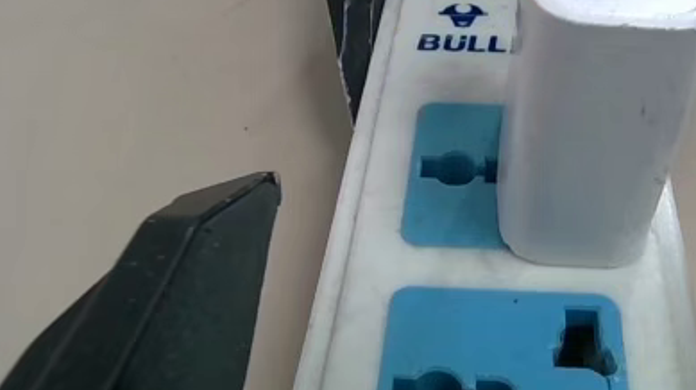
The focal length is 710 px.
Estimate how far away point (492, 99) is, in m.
0.137
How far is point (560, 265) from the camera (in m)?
0.111
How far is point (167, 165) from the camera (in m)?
0.180
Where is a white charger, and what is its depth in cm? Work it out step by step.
Pixel: (603, 72)
Endpoints: (513, 60), (694, 78)
Apparent span = √((694 − 513)² + (78 − 60)²) = 182 px
True span ≈ 2.3 cm
Depth = focal length × true span / apparent span = 710 × 2.3 / 182 = 9.0 cm
